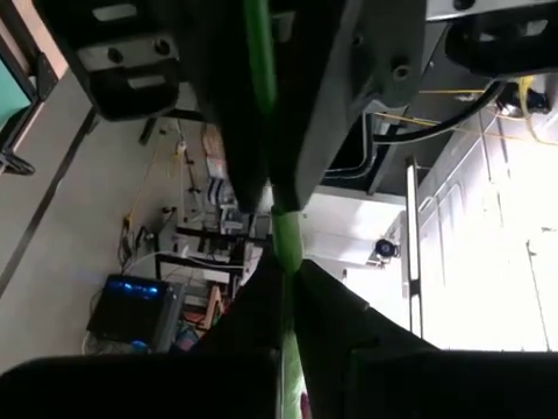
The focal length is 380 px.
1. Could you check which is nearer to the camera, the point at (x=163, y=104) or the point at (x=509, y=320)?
That would be the point at (x=163, y=104).
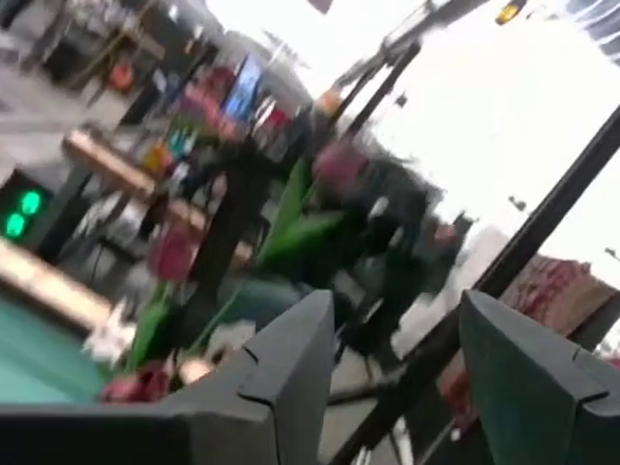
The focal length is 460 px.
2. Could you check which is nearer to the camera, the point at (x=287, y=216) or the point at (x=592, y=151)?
That would be the point at (x=287, y=216).
